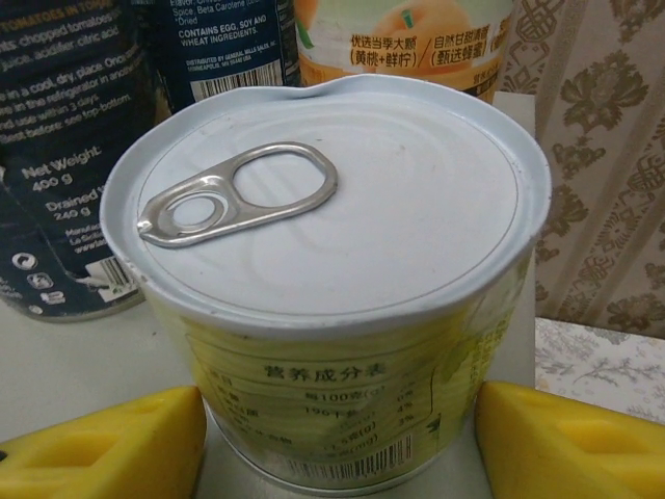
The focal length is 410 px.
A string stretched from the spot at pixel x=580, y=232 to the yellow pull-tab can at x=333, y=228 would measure 48.6 centimetres.
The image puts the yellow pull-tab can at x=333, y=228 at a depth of 6.4 centimetres.
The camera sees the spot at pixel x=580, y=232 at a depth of 46.1 centimetres.
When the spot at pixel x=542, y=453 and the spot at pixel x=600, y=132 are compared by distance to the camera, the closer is the spot at pixel x=542, y=453.
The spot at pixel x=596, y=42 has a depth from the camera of 33.7 centimetres.
